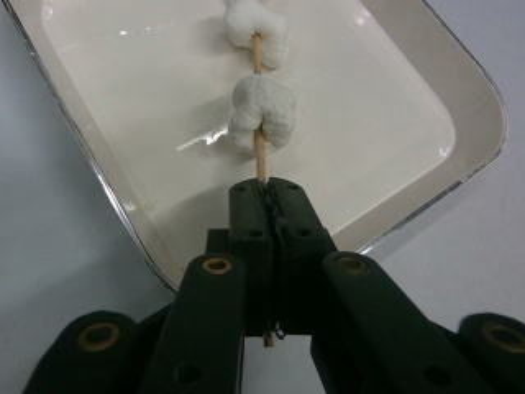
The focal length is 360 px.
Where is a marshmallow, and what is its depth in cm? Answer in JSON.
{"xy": [264, 100], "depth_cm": 9.7}
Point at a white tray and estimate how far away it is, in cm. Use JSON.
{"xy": [399, 133], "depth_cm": 14.5}
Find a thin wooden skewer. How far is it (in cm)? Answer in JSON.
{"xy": [260, 137], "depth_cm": 10.3}
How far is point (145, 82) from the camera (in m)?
0.130
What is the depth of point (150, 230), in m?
0.111
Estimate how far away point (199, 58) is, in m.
0.138
